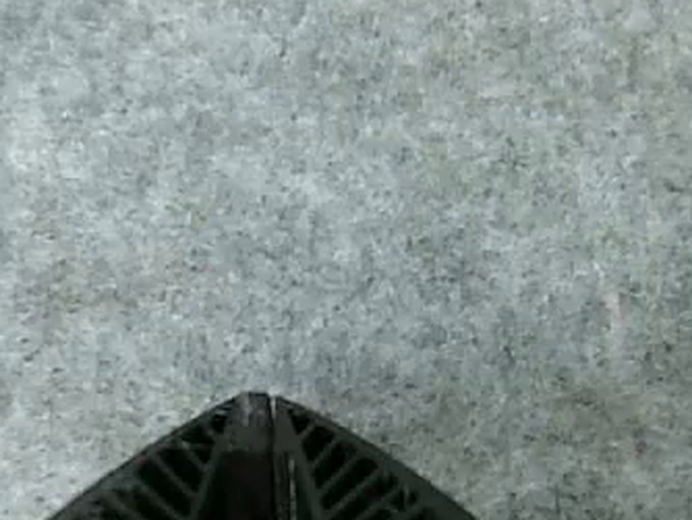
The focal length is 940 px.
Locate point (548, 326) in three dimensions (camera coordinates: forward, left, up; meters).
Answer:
(0.130, -0.028, -0.009)

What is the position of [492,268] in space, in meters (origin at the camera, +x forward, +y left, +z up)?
(0.132, -0.020, -0.001)

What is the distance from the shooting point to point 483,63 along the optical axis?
0.134 meters

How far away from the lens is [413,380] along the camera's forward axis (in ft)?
0.432

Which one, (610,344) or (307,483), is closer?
(307,483)

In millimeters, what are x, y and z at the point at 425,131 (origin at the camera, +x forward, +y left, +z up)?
(135, -11, 18)

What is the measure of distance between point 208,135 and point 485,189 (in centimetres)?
4.1

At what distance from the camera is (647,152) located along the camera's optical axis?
13.1 cm

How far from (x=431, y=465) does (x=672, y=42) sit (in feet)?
0.218

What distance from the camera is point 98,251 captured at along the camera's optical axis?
0.138 m

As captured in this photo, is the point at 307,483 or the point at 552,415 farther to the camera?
the point at 552,415

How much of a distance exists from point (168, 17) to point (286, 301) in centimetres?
4.6

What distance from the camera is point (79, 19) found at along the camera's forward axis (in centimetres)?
14.2

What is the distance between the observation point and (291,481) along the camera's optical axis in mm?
113

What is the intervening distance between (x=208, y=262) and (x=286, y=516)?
0.040 m

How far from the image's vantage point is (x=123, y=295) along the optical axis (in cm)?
13.7

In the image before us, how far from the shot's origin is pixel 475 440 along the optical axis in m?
0.130

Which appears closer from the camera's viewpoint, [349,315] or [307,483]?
[307,483]

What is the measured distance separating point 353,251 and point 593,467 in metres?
0.044

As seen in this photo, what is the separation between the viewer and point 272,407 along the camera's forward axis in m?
0.129

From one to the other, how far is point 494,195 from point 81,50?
0.214ft
